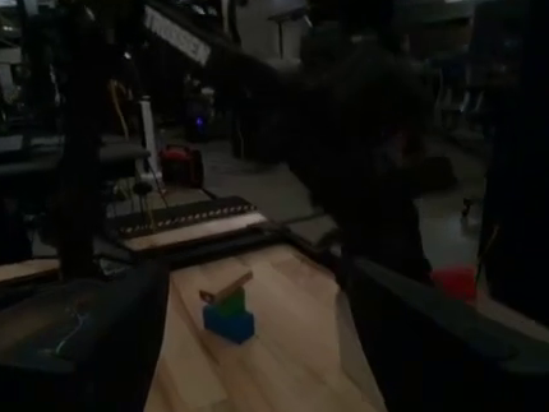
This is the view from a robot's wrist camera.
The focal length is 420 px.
Measured only along the gripper's pointing direction, how far away from the fingertips is the green block? No need to be exact. Answer: around 32 cm
vertical offset of the green block from the tool axis in the end effector's frame? No need to be exact. Answer: down by 23 cm
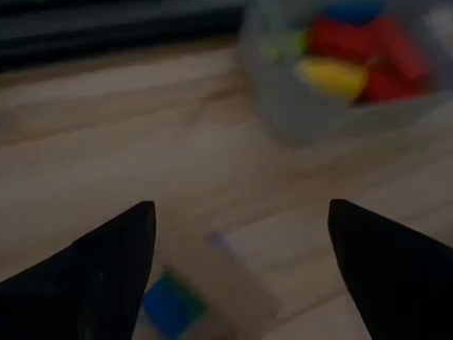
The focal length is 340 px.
Measured only along the gripper's pointing direction, how far away from the fingertips is the bin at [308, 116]? No need to be exact. Answer: around 16 cm
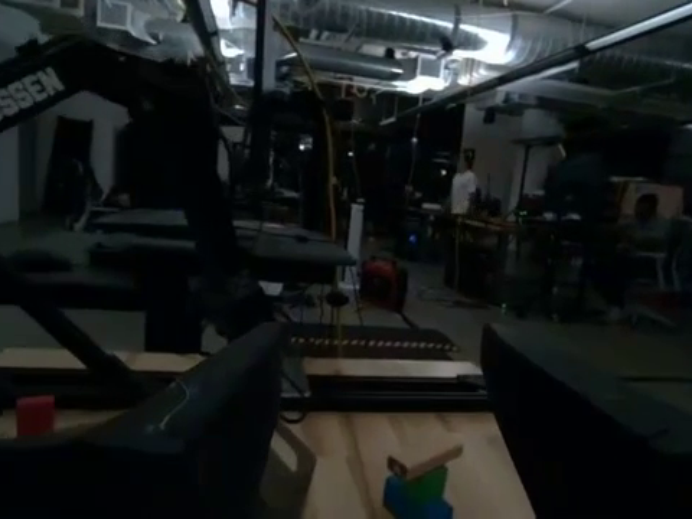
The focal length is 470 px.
Measured only along the gripper's pointing direction, how far away from the fingertips is the green block? No need to be exact. Answer: around 21 cm
